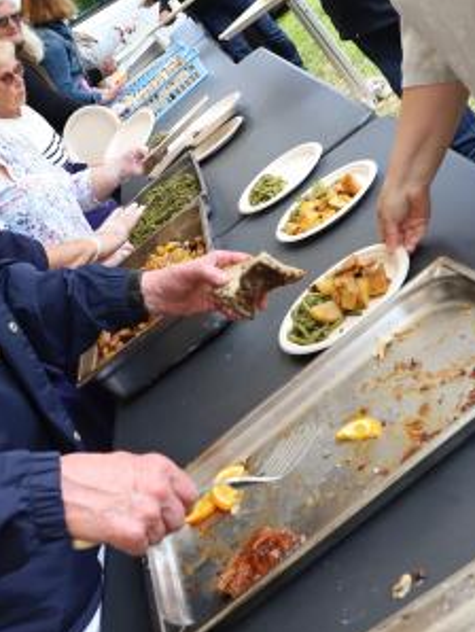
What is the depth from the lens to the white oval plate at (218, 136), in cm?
409.0
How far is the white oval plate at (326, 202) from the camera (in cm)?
255.9
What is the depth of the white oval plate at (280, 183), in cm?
308.2
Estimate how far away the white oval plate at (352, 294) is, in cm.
200.2
